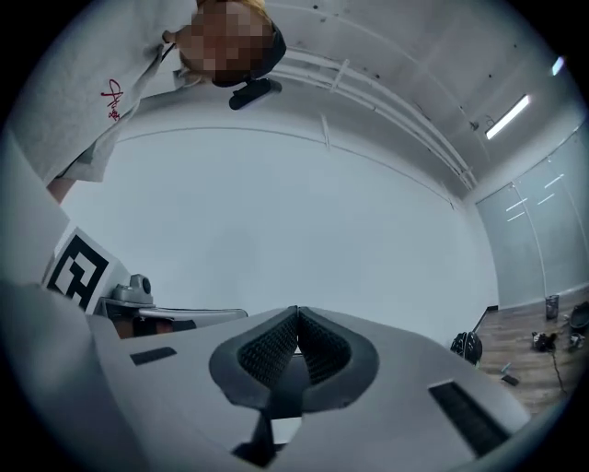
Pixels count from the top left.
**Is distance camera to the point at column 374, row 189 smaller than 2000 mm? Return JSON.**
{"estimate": true}

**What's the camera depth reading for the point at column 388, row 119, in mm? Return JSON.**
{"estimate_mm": 1126}

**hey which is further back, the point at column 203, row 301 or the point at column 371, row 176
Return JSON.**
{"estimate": "point at column 371, row 176"}

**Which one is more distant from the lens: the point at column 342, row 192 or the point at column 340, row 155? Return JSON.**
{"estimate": "point at column 340, row 155"}

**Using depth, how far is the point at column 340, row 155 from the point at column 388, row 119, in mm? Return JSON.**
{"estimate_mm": 948}

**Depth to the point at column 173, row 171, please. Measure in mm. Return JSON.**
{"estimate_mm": 639}

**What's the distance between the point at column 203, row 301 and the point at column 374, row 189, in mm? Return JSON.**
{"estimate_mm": 1320}

